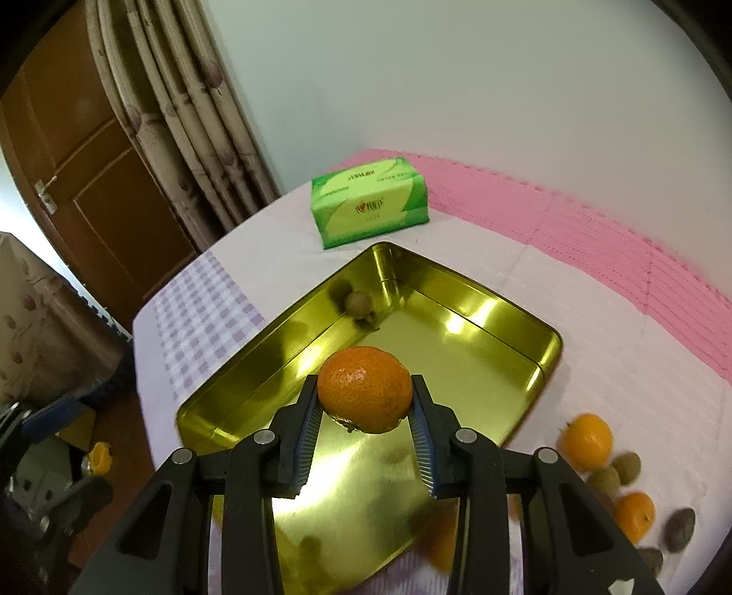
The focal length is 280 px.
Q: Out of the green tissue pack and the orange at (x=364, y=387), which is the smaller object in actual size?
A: The orange.
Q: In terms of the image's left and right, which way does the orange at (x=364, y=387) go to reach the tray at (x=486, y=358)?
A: Right.
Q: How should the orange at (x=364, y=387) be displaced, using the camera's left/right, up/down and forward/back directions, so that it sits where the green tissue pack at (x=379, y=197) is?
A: Right by 1.7 cm, up by 14.8 cm, forward by 19.5 cm.
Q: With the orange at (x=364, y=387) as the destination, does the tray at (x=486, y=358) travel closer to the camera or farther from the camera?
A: Closer.
